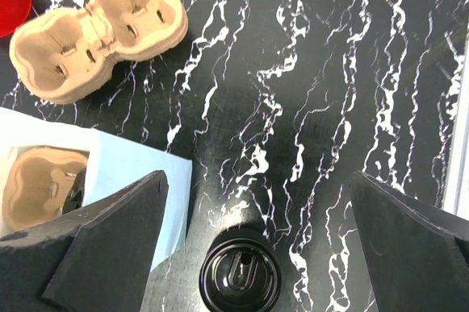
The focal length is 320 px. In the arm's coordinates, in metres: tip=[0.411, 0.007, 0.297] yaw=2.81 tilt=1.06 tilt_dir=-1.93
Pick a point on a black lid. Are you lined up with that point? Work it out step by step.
Black lid: at (240, 279)
Where the gripper would land, going straight down: (253, 191)
Offset right in the picture ≈ -0.016 m
Offset up in the picture ≈ -0.098 m
Picture right, in the arm's axes = (cos(yaw), sin(yaw)) = (cos(2.81), sin(2.81)) = (-0.946, 0.326)
Picture up, in the arm's axes = (-sin(yaw), cos(yaw)) = (-0.326, -0.946)
Move = offset right × picture right + offset up × picture up = -0.016 × (-0.946, 0.326) + (-0.098) × (-0.326, -0.946) = (0.047, 0.087) m
Target = tip + move = (0.411, 0.007) + (0.047, 0.087) = (0.458, 0.094) m
Distance to move = √(0.047² + 0.087²) = 0.099 m
Lined up (within 0.02 m)? 0.099 ≥ 0.02, so no
